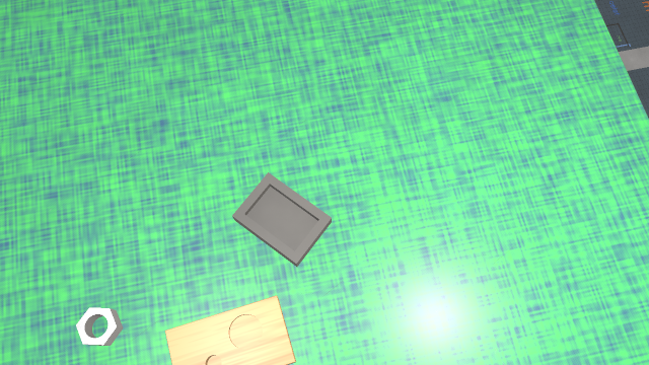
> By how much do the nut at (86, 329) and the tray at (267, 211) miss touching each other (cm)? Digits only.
13.8
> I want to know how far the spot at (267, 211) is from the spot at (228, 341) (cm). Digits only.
12.7
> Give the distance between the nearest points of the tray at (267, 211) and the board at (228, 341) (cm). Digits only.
3.4
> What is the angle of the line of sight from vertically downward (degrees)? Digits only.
20
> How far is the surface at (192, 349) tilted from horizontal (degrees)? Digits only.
0
